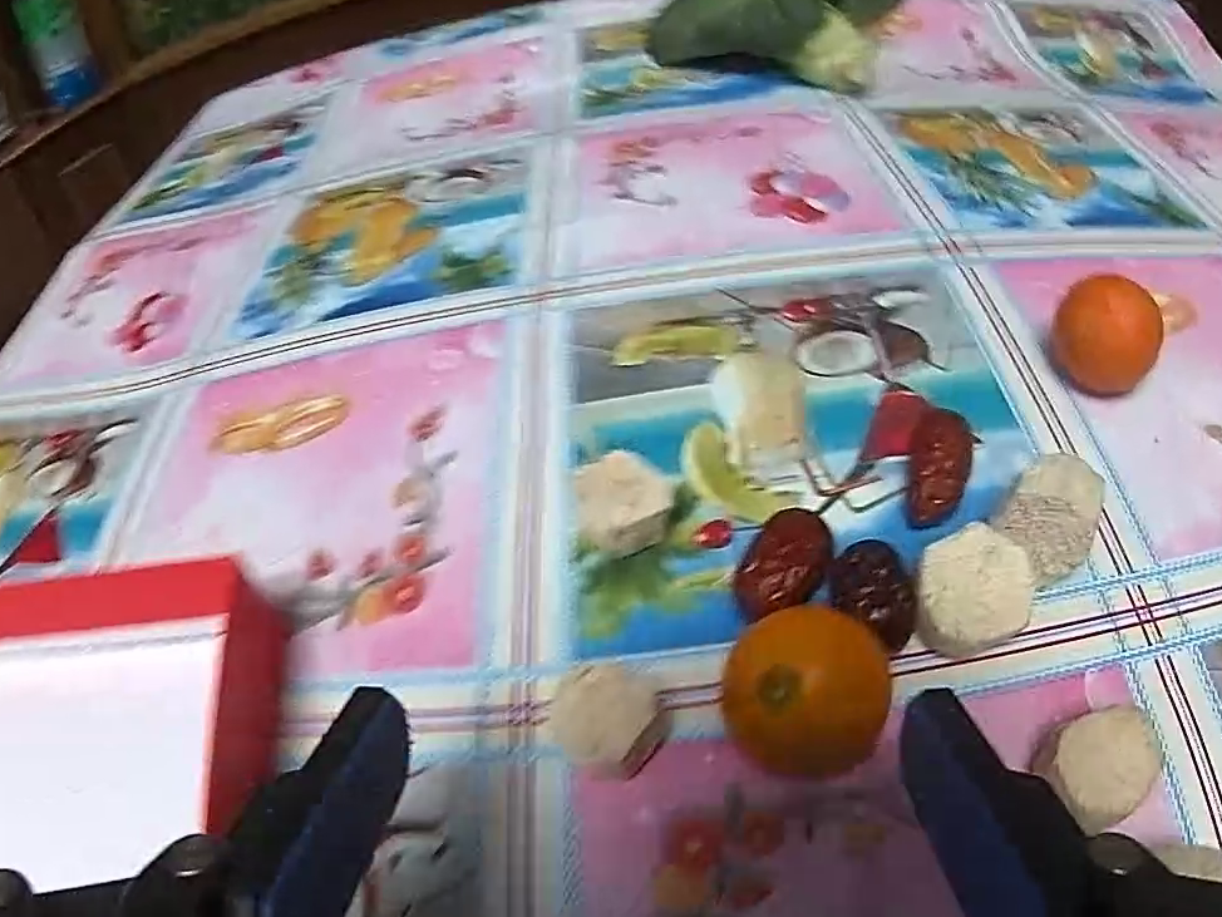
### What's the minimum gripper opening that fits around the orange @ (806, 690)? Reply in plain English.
The orange @ (806, 690) is approximately 31 mm in width.

